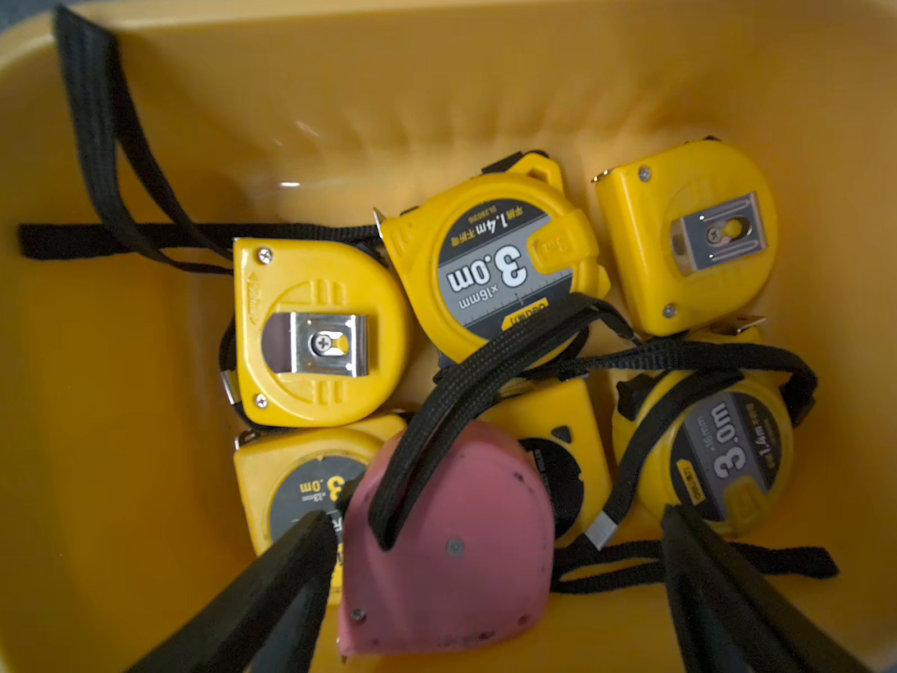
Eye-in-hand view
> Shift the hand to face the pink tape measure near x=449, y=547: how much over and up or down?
1.3 centimeters to the left, then 1.0 centimeters down
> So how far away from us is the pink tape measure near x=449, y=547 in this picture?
about 10.4 centimeters
